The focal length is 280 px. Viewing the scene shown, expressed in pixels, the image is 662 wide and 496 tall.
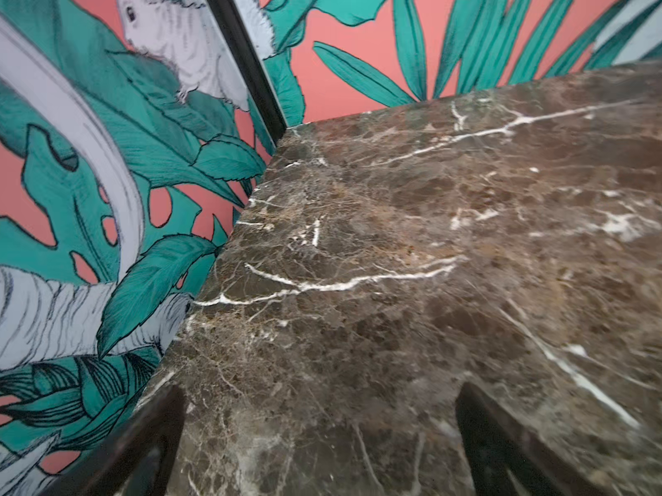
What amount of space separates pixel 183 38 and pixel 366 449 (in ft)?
1.59

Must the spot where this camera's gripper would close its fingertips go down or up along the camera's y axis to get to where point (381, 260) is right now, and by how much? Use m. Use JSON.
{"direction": "up", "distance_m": 0.037}

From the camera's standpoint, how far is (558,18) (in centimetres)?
35.6

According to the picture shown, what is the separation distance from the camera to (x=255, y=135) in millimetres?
513

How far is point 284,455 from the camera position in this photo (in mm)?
206

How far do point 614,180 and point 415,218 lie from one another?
17.0 cm

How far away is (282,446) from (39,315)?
0.23 metres

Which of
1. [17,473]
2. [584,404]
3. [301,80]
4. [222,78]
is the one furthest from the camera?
[301,80]

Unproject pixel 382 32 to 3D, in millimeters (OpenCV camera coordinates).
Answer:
(75, -297, 404)

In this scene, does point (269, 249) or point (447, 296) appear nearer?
point (447, 296)

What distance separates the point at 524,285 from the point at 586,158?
0.15 metres

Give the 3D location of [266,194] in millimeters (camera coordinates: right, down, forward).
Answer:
(-97, -75, 409)

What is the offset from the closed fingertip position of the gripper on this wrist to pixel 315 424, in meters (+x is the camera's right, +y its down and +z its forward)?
(-0.006, 0.075, 0.116)

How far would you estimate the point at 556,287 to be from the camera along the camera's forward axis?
220mm

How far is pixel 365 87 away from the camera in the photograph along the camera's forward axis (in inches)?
18.38

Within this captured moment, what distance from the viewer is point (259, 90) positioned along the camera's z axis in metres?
0.49

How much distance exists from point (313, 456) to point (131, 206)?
0.967ft

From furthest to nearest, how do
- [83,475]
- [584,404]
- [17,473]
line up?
[17,473]
[584,404]
[83,475]

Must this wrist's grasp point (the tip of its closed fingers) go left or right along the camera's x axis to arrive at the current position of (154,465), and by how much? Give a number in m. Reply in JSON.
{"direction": "left", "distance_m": 0.046}

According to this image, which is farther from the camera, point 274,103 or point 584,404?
point 274,103

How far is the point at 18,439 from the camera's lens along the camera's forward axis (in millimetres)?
222

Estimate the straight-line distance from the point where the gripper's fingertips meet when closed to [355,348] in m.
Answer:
0.15

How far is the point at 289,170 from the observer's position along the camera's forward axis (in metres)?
0.43

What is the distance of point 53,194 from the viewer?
0.776ft

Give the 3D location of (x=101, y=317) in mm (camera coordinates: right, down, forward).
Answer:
(-236, 67, 276)

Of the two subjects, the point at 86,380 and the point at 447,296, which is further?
the point at 86,380

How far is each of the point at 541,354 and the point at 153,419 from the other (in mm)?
228
